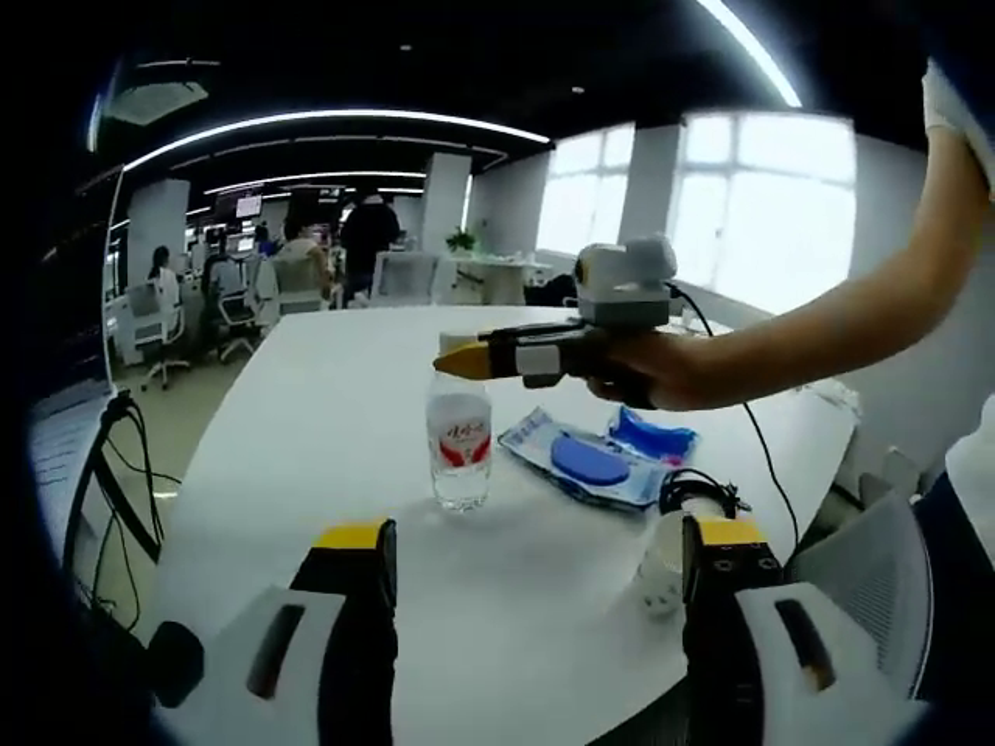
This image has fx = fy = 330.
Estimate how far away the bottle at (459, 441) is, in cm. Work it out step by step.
Real size ≈ 5.3 cm
Edges: (429, 441), (490, 441)
Apparent size = 490 - 429 = 61 px
Distance = focal length · real size / apparent size = 330 · 5.3 / 61 = 28.7 cm
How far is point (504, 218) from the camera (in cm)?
530.1
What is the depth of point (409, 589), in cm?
22.2
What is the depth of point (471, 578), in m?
0.246
